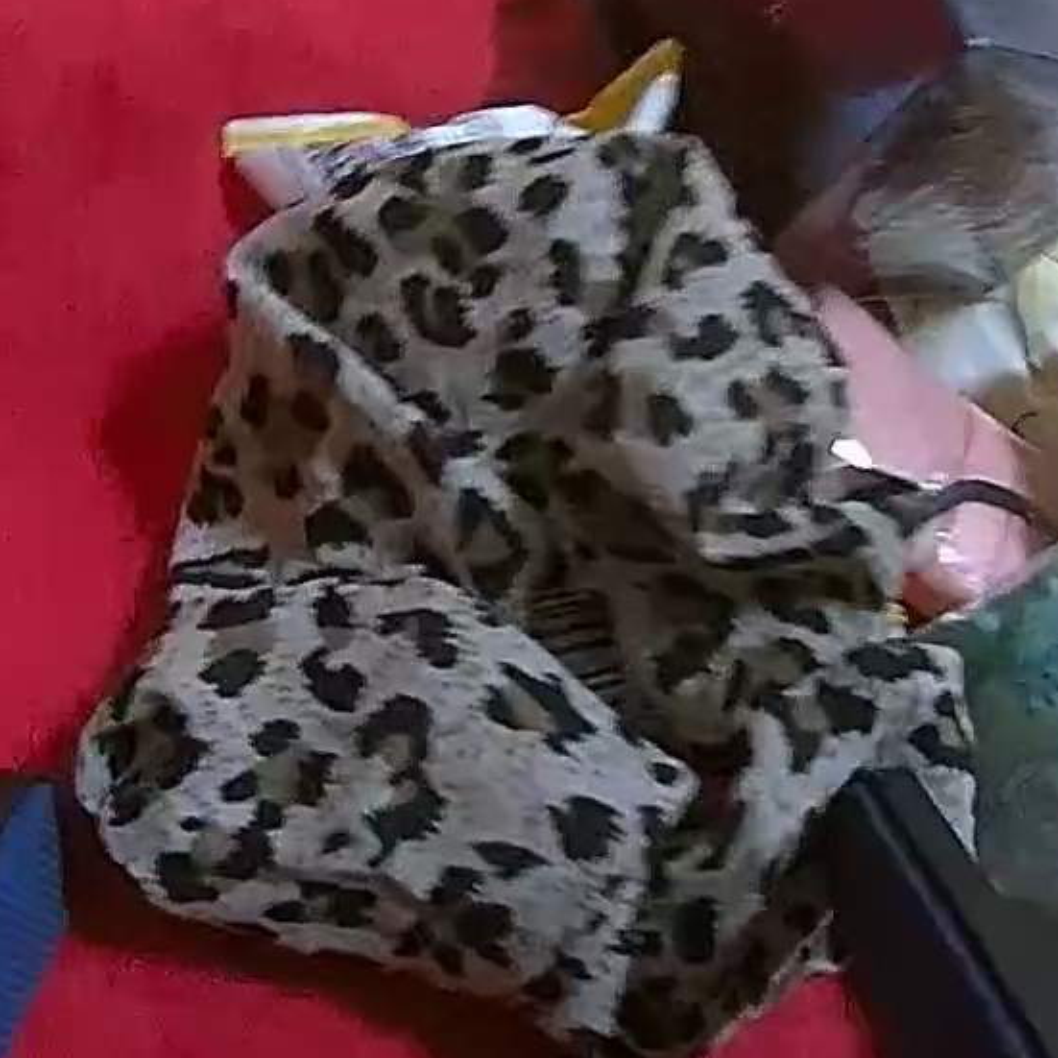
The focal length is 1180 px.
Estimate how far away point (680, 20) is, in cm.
17.9
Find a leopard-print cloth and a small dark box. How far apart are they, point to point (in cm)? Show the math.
Leopard-print cloth: at (509, 684), depth ≈ 10.8 cm
Small dark box: at (926, 16), depth ≈ 13.5 cm
Gap across the image ≈ 9.5 cm
Depth gap = 13.5 - 10.8 = 2.7 cm
Total distance = √(gap across the image² + depth gap²) = √(9.5² + 2.7²) = 9.9 cm
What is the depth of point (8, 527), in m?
0.127
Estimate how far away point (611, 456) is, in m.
0.109
